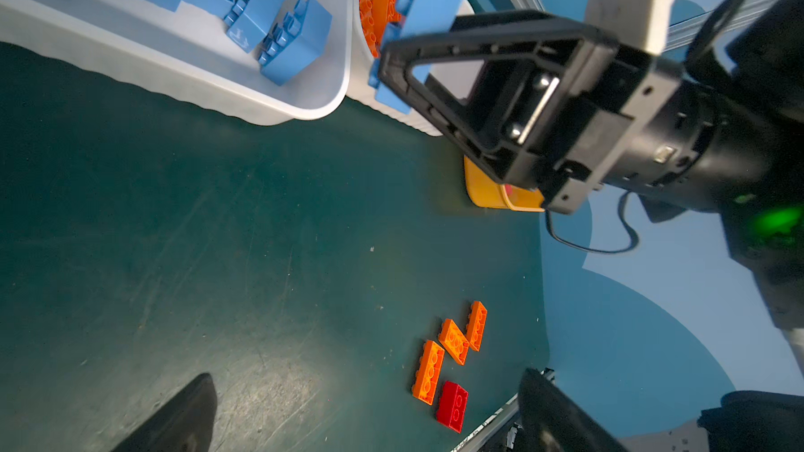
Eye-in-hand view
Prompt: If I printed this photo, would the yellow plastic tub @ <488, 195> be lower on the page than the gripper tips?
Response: No.

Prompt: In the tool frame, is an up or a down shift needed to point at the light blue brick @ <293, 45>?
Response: To aim directly at the light blue brick @ <293, 45>, the end effector must shift, in its own frame, up.

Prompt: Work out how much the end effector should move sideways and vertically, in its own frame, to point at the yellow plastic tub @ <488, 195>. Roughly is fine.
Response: The in-plane displacement from the gripper axis to the yellow plastic tub @ <488, 195> amounts to 0.19m to the right and 0.12m down.

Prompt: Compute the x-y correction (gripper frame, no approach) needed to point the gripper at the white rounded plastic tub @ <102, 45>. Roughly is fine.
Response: Move the gripper 0.11m to the left and 0.09m up.

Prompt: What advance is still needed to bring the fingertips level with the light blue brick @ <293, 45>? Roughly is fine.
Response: Something like 0.17m.

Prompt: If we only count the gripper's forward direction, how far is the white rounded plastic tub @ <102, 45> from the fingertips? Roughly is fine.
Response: 0.08m from the fingertips.

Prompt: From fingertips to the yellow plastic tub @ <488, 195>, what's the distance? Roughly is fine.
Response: 0.42m away.

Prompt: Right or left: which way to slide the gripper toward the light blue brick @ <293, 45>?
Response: Left for the light blue brick @ <293, 45>.

